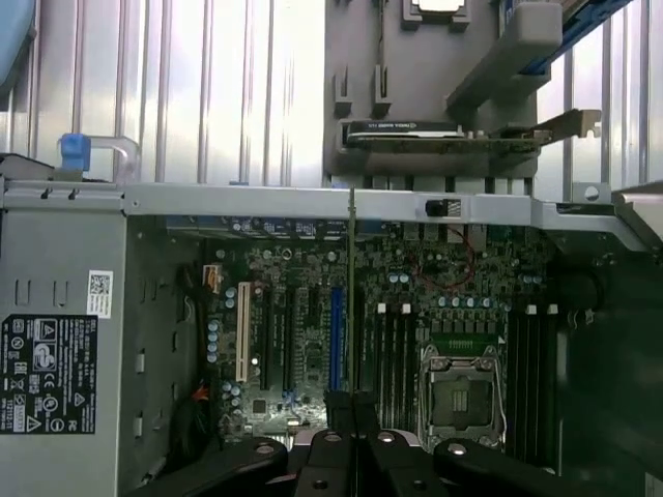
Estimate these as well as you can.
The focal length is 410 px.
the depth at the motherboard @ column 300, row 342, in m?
0.37
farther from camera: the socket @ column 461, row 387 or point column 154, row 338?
socket @ column 461, row 387
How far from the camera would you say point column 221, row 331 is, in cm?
36
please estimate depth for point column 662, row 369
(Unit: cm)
26
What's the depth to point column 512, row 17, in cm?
26
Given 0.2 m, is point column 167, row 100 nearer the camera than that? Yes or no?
No.
